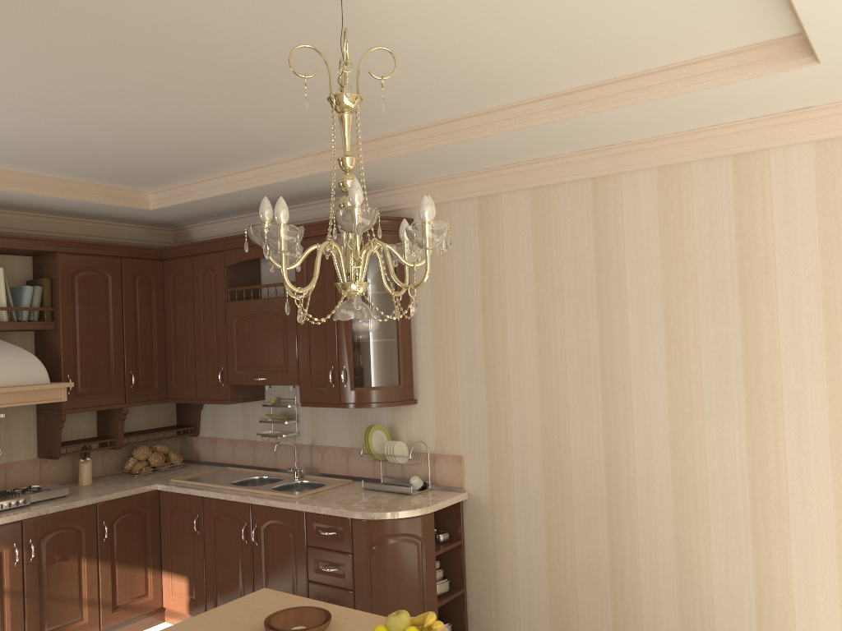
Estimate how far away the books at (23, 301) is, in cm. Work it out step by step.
Edges: (23, 285), (23, 320)
Real size ≈ 20.4 cm
Size in pixels = 320 − 285 = 35 px
Focal length ≈ 730 px
Depth = focal length × real size / size in pixels = 730 × 20.4 / 35 = 425.5 cm
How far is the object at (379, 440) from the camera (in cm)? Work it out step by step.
Edges: (379, 424), (379, 460)
Real size ≈ 19.3 cm
Size in pixels = 460 − 424 = 36 px
Depth = focal length × real size / size in pixels = 730 × 19.3 / 36 = 391.4 cm
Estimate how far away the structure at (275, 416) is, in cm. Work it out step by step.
Edges: (280, 385), (280, 441)
Real size ≈ 34.9 cm
Size in pixels = 441 − 385 = 56 px
Depth = focal length × real size / size in pixels = 730 × 34.9 / 56 = 454.9 cm
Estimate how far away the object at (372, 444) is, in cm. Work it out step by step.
Edges: (375, 424), (375, 459)
Real size ≈ 19.1 cm
Size in pixels = 459 − 424 = 35 px
Depth = focal length × real size / size in pixels = 730 × 19.1 / 35 = 398.4 cm
